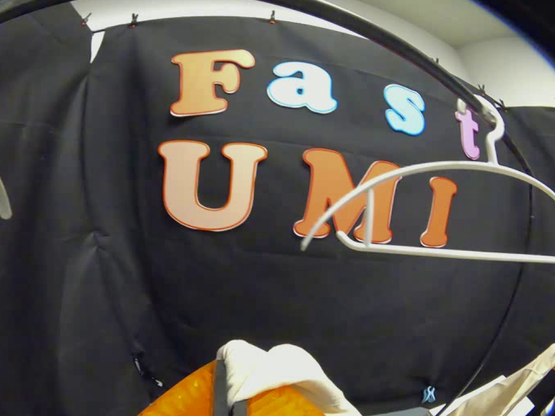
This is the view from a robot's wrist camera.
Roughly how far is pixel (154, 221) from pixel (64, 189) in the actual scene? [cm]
About 35.0 centimetres
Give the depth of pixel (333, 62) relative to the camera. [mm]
About 884 millimetres
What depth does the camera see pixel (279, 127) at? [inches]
About 33.4 inches
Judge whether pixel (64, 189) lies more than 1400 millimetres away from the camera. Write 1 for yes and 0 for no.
0
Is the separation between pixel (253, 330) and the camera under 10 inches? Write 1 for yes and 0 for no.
0
